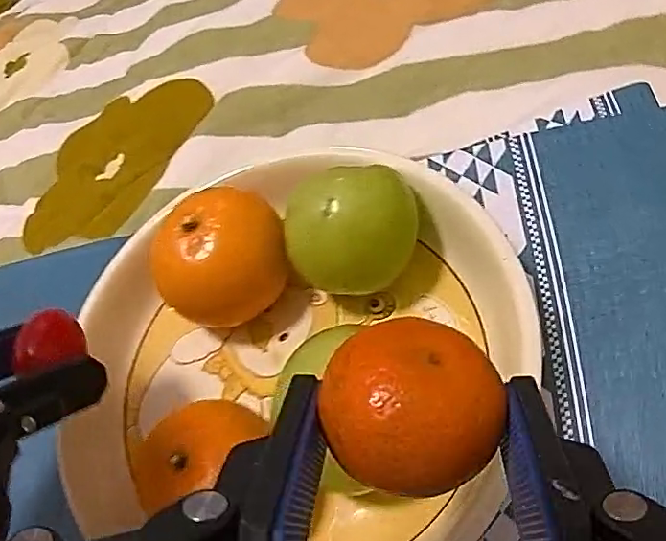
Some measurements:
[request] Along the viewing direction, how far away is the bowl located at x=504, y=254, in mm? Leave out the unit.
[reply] 198
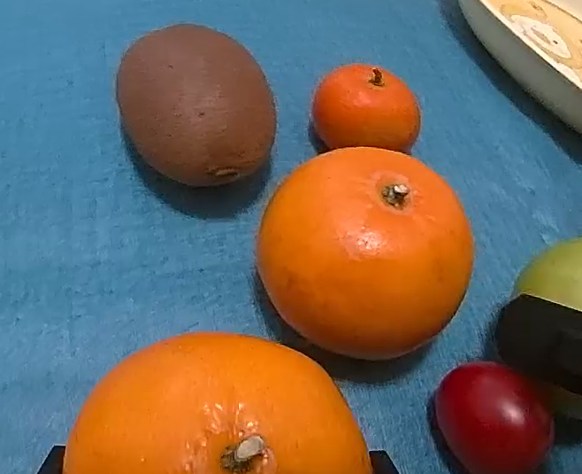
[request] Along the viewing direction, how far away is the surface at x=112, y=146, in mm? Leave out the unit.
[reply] 176
